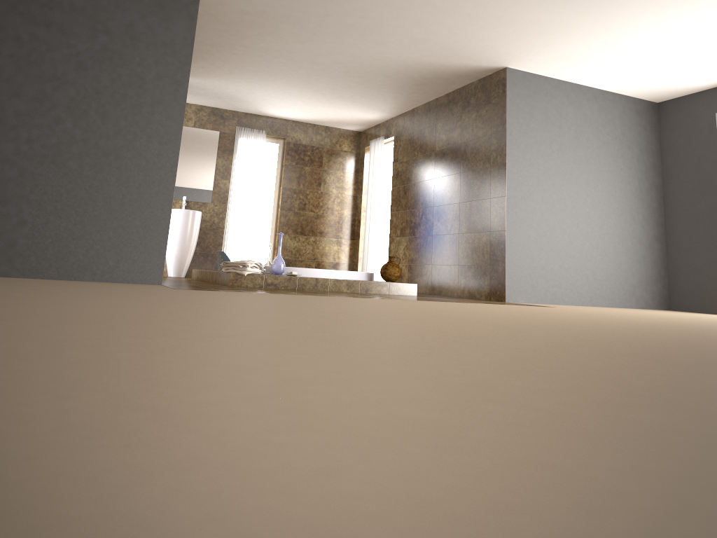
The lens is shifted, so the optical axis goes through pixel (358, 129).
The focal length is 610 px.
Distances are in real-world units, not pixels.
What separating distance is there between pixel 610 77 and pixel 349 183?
4.48 m

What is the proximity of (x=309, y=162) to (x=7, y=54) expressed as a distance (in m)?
5.42

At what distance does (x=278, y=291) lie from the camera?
4.92 metres

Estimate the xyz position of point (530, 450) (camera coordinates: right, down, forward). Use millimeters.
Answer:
(176, 328, 620)

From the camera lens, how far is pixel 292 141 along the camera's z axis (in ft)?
31.3

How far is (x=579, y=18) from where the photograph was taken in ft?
17.6

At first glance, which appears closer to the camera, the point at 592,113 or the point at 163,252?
the point at 163,252

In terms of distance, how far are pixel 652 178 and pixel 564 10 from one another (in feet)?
10.3

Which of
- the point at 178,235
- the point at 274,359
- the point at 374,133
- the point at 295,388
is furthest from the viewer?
the point at 374,133

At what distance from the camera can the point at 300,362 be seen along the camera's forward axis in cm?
112

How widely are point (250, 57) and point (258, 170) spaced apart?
2.74m

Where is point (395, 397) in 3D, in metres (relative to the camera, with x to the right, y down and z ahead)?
(0.05, 0.38, 0.85)

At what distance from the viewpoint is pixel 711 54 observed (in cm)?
599

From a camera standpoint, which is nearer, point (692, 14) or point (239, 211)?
point (692, 14)

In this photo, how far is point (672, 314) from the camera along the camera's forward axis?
565 cm

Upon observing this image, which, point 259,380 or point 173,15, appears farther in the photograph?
point 173,15

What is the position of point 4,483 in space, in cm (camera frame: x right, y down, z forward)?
(-26, 26, 44)

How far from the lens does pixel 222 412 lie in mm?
699

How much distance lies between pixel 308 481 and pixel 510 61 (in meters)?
6.32

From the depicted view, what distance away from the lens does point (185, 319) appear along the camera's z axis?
186 centimetres

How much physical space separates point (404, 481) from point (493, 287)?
240 inches

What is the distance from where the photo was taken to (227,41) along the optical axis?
21.1ft

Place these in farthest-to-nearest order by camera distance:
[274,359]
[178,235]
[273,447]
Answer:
[178,235], [274,359], [273,447]
